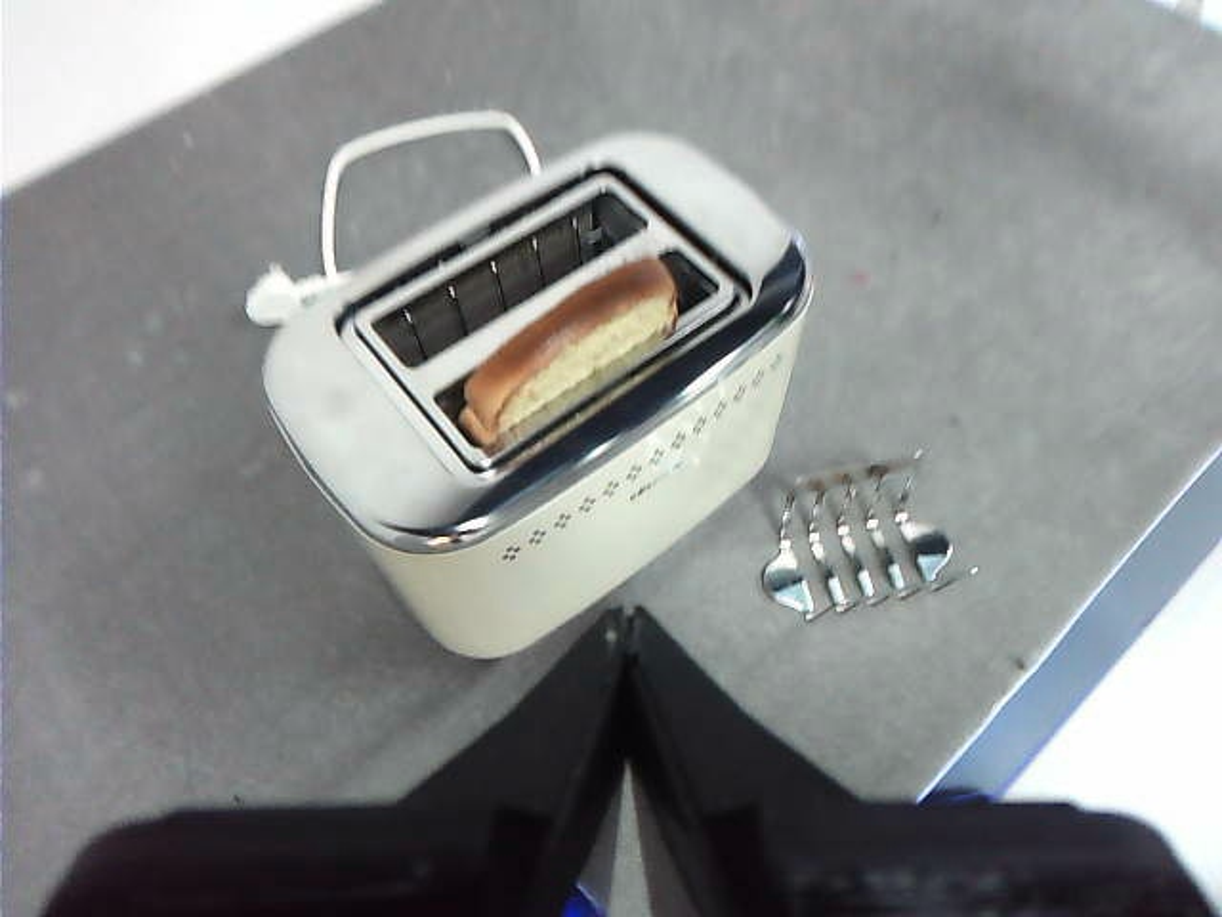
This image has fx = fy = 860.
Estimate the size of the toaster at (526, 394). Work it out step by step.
Actual span ≈ 24.8 cm
Edges: (351, 525), (771, 214)
Apparent span = √((771 - 351)² + (525 - 214)²) = 523 px
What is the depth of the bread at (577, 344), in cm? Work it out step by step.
Actual span ≈ 11.0 cm
Edges: (465, 427), (671, 276)
Apparent span = √((671 - 465)² + (427 - 276)²) = 255 px
Distance from the camera = focal length × actual span / apparent span = 860 × 11.0 / 255 = 37.1 cm
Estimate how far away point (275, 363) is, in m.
0.39
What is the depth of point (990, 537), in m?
0.54
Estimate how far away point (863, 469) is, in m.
0.56
